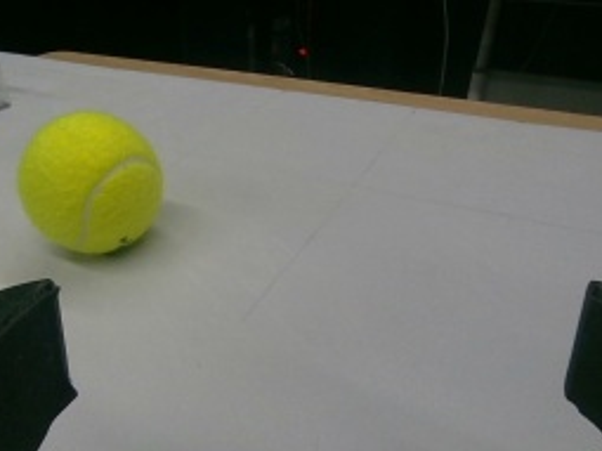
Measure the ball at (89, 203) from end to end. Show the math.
Actual span ≈ 6.3 cm
Opposite edges: (89, 112), (89, 253)
Span in the image = 253 − 112 = 141 px
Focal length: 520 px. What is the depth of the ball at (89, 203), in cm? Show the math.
Depth = focal length × actual span / span in the image = 520 × 6.3 / 141 = 23.2 cm
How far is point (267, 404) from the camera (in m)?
0.18
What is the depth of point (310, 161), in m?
0.34
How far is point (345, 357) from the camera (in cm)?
19.8
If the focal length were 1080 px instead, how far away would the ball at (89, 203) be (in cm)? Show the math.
Depth = focal length × actual span / span in the image = 1080 × 6.3 / 141 = 48.3 cm
